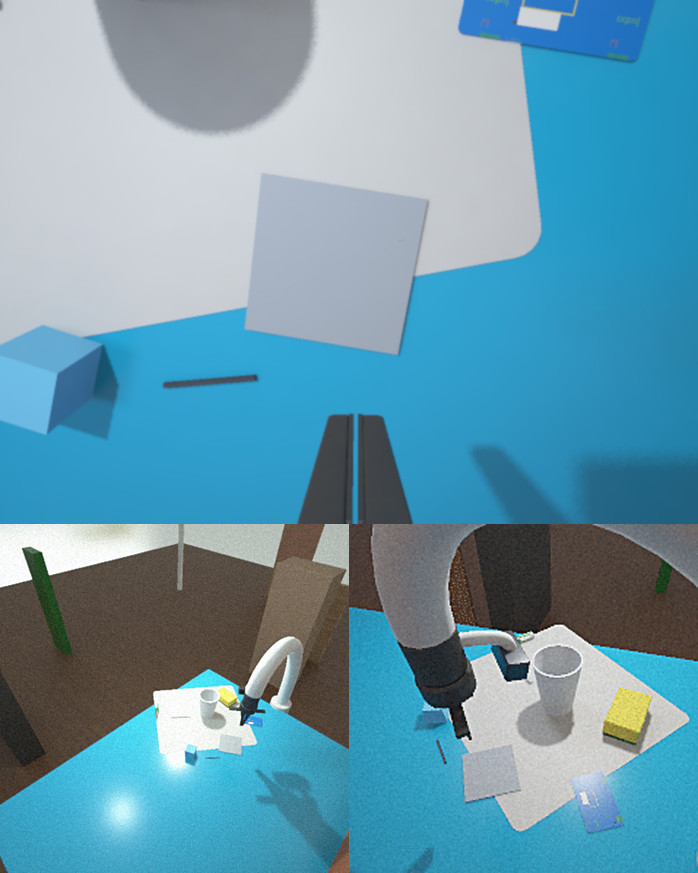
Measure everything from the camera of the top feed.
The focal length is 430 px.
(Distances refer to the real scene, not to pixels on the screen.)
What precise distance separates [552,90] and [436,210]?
80 millimetres

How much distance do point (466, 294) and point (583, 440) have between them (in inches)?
4.44

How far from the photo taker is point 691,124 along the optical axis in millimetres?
209

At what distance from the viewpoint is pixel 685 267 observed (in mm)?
224

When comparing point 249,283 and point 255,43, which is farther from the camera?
point 249,283

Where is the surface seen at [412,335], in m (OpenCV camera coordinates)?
(0.036, 0.042, 0.241)

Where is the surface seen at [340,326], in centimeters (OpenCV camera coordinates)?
(-0.5, 3.6, 23.9)

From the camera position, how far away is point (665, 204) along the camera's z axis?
21.8 cm

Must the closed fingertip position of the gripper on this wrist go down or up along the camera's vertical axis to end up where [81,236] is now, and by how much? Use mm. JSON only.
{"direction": "up", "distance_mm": 55}

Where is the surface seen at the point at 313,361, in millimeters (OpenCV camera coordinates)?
(-21, 58, 248)

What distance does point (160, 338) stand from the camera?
0.823 feet

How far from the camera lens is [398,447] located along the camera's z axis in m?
0.26

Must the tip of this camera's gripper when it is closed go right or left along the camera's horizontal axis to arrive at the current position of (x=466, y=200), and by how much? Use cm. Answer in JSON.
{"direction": "right", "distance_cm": 5.9}

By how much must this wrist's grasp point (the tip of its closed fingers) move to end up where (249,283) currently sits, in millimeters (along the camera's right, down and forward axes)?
(-58, -29, 129)

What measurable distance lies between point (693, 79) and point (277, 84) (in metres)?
0.20

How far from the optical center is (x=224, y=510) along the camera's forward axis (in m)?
0.27

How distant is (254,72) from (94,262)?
138mm

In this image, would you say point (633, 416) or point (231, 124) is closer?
point (231, 124)

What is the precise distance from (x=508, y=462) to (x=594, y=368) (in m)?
0.07

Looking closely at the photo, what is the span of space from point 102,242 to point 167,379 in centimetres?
8.8

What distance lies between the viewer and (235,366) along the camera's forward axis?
9.91 inches

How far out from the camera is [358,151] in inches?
8.67

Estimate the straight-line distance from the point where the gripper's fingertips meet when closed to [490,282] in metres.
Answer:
0.15

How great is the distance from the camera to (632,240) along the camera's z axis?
0.731ft
